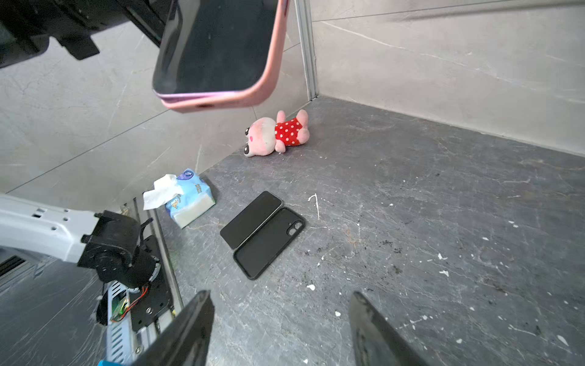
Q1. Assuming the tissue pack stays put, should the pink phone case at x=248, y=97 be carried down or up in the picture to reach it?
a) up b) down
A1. b

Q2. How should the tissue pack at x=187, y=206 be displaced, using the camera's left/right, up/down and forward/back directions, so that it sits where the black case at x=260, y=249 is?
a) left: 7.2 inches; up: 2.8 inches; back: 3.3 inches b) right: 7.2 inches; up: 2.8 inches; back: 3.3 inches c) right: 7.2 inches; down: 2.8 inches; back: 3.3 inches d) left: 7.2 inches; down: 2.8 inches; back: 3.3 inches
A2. c

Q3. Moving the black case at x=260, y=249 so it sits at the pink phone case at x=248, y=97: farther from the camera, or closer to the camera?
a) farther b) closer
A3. b

